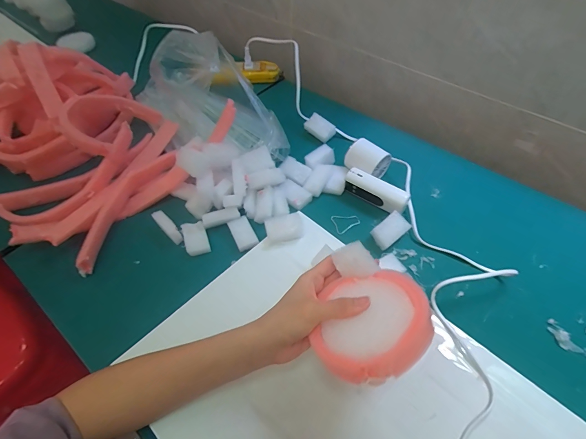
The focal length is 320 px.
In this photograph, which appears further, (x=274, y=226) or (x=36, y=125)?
(x=36, y=125)

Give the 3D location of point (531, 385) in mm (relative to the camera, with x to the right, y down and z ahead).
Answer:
(247, 172, 337)

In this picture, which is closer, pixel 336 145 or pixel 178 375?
pixel 178 375

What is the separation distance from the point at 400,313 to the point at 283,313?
10.1cm

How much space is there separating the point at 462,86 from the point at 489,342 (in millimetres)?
483

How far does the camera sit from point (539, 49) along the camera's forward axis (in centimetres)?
51.7

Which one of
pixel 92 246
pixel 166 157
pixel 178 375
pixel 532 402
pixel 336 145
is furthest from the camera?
pixel 336 145

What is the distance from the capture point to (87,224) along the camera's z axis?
440mm

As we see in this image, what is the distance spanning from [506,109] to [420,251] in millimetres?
363

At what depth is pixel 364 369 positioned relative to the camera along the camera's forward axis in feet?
0.81

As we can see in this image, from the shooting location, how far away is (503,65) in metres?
0.56

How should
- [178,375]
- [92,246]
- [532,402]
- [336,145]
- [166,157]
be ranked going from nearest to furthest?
[178,375]
[532,402]
[92,246]
[166,157]
[336,145]

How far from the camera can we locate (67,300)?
0.42 meters

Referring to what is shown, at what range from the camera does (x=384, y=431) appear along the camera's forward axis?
0.32 meters

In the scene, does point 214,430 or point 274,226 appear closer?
point 214,430

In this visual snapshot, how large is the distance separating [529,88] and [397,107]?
247 mm

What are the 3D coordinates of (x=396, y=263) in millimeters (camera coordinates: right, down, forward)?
(130, 56, 411)

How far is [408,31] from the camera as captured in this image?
2.060 feet

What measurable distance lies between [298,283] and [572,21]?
55.2 cm

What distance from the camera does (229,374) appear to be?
0.30m

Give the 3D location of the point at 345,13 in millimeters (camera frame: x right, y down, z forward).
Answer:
(113, -443, 698)

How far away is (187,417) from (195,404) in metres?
0.01

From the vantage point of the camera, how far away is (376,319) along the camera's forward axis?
0.883 ft
